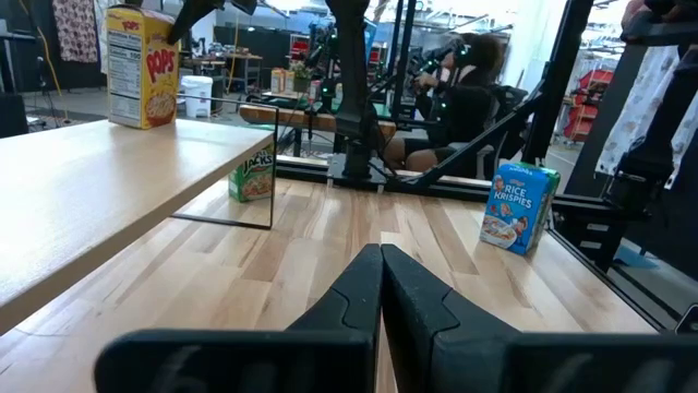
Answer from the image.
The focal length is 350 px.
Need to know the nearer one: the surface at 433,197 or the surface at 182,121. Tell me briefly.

The nearer one is the surface at 182,121.

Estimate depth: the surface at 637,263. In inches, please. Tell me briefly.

Around 110.1 inches.

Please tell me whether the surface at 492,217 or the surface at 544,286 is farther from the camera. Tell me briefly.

The surface at 492,217 is deeper.

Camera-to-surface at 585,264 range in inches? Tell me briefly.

It's roughly 21.5 inches from the lens.

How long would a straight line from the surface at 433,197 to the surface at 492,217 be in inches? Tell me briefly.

roughly 8.3 inches

